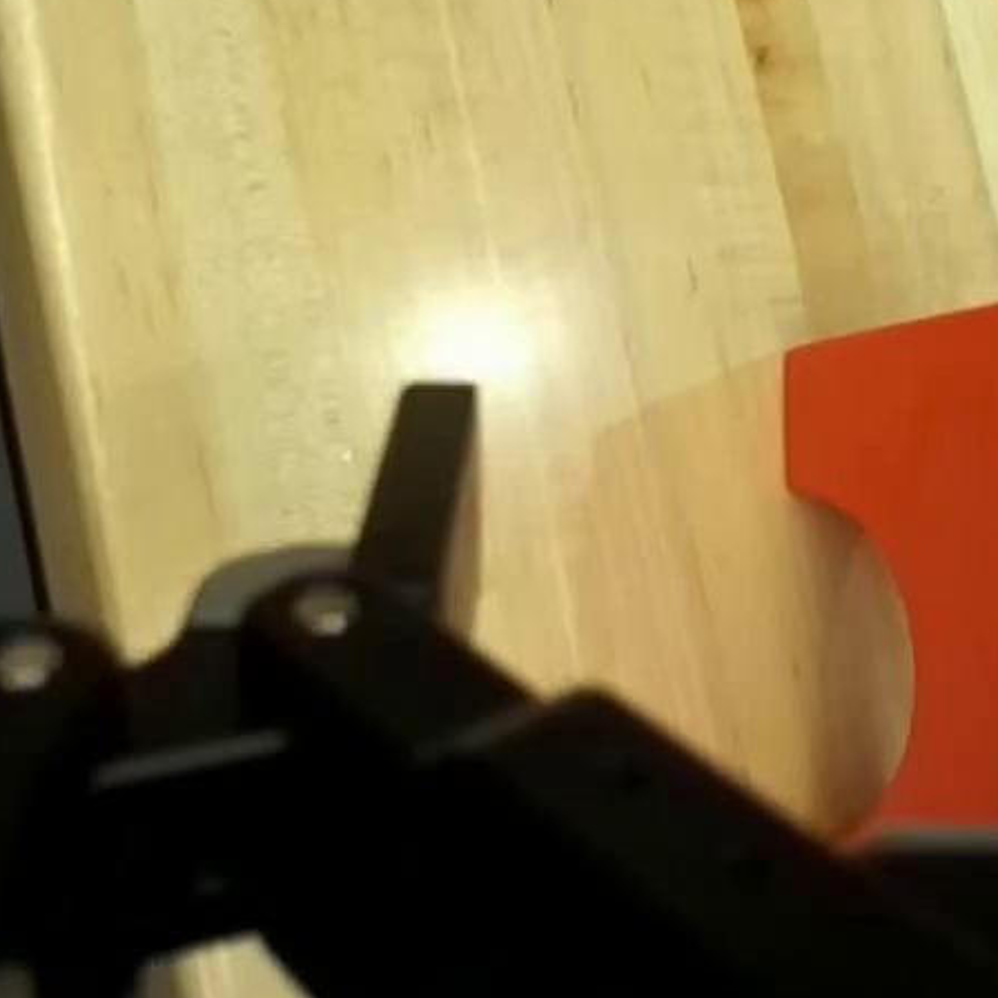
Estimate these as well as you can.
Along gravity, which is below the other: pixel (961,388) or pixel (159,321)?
pixel (159,321)
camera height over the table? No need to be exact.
31 cm
